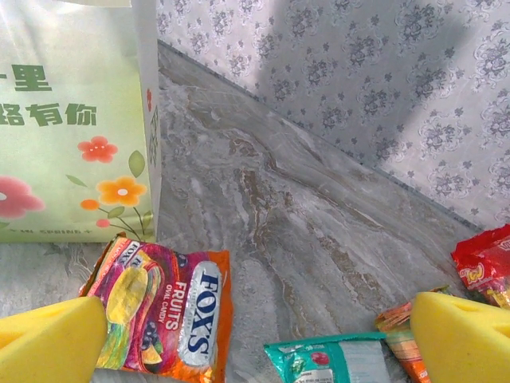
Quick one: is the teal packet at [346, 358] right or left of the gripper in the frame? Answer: right
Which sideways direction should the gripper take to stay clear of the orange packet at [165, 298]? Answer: right
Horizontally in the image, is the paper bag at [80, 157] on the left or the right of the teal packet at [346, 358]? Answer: left
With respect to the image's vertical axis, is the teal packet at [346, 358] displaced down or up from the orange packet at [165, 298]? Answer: down
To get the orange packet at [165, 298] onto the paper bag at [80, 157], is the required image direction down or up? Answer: up
